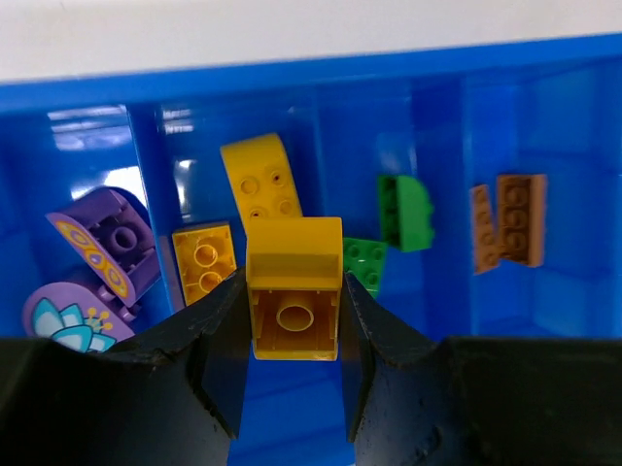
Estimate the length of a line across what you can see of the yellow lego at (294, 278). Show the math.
Real size ≈ 5.2 cm
Edges: (294, 218), (294, 358)
Apparent size = 358 − 218 = 140 px
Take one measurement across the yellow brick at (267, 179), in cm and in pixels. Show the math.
Real size ≈ 3.1 cm
Edges: (233, 190), (290, 173)
Apparent size = √((290 − 233)² + (190 − 173)²) = 59 px
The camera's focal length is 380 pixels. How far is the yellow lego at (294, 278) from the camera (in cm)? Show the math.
Distance = focal length × real size / apparent size = 380 × 5.2 / 140 = 14.1 cm
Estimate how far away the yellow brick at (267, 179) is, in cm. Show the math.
Distance = focal length × real size / apparent size = 380 × 3.1 / 59 = 20.0 cm
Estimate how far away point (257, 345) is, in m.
0.14
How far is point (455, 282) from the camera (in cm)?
23.6
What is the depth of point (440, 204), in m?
0.24
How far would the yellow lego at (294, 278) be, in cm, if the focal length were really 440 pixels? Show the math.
Distance = focal length × real size / apparent size = 440 × 5.2 / 140 = 16.3 cm
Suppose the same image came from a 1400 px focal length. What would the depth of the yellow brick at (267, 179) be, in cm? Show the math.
Distance = focal length × real size / apparent size = 1400 × 3.1 / 59 = 73.6 cm
